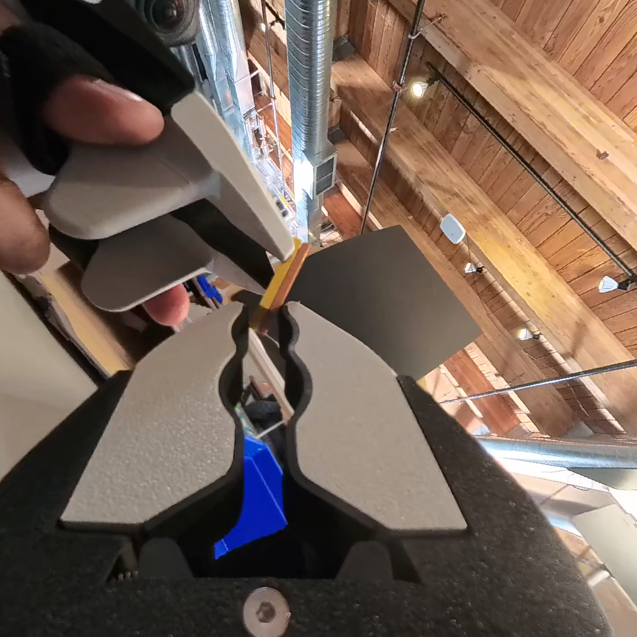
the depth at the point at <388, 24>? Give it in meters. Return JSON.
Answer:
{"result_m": 3.698}
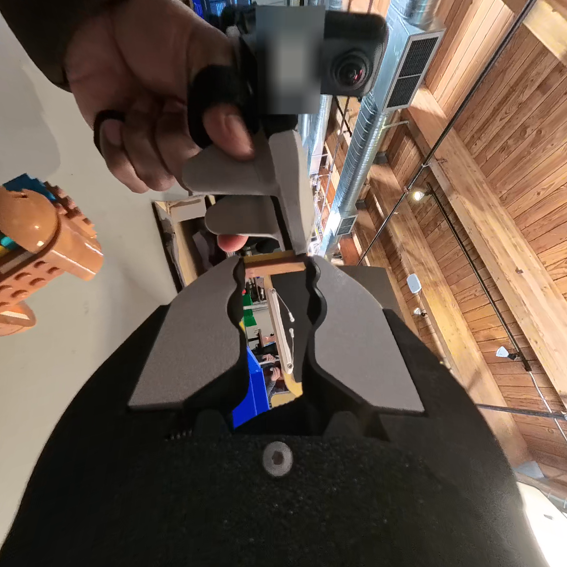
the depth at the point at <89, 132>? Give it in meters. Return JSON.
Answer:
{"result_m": 0.259}
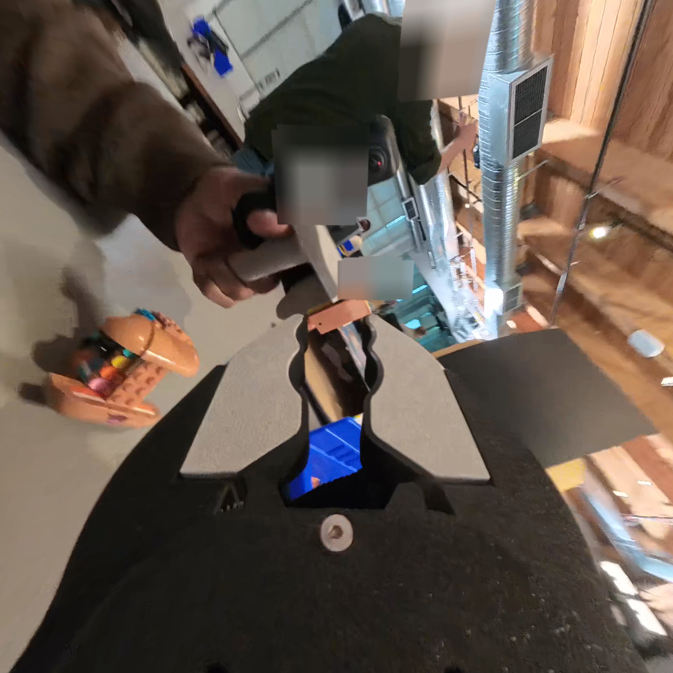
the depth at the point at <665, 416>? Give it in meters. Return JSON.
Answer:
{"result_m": 3.336}
